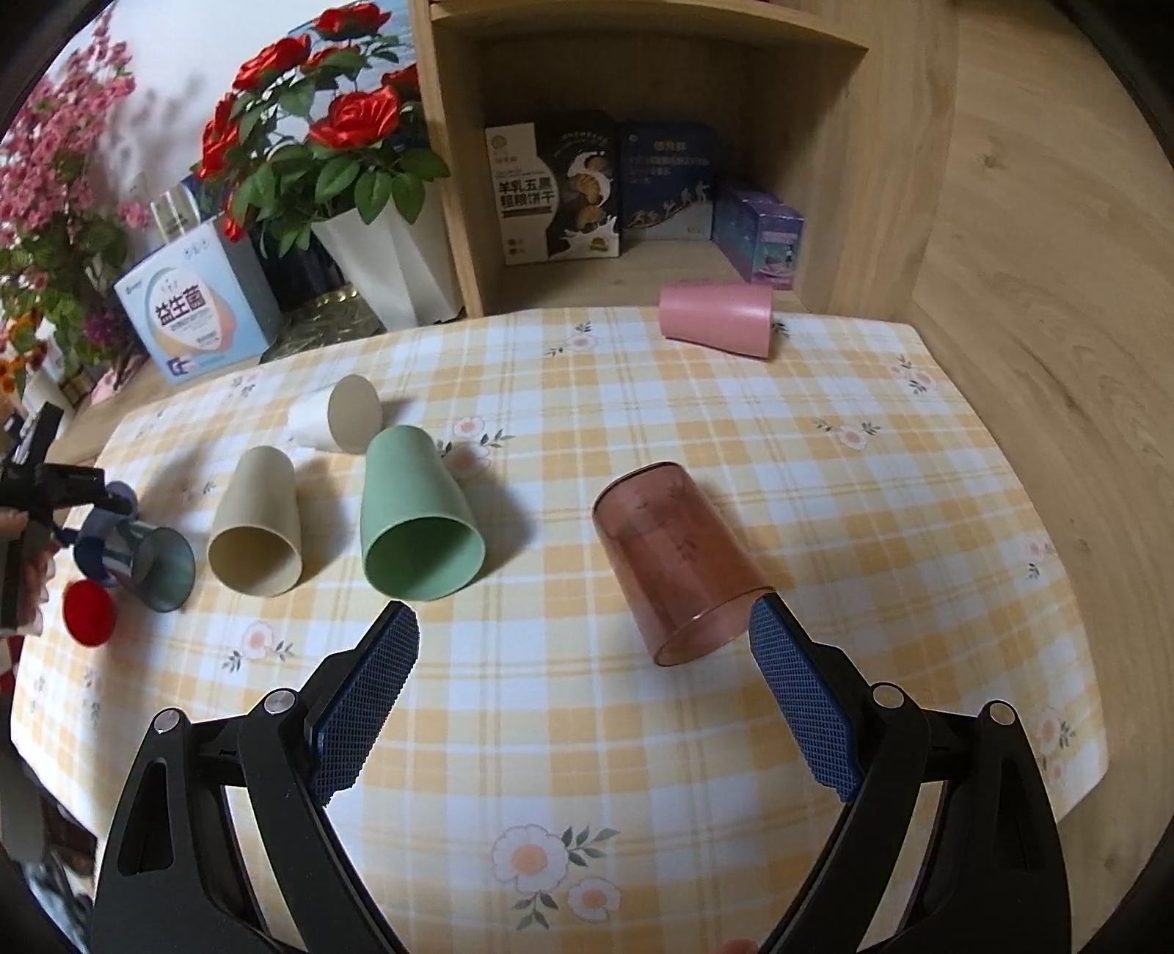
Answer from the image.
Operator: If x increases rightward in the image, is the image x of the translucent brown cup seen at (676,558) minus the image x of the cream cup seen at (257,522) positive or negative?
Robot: Positive.
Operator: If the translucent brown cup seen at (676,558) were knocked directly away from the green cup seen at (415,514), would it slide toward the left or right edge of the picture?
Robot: Right.
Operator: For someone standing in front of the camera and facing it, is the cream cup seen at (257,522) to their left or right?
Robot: Right.
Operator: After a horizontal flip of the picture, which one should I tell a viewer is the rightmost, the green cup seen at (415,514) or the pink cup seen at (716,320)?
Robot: The green cup.
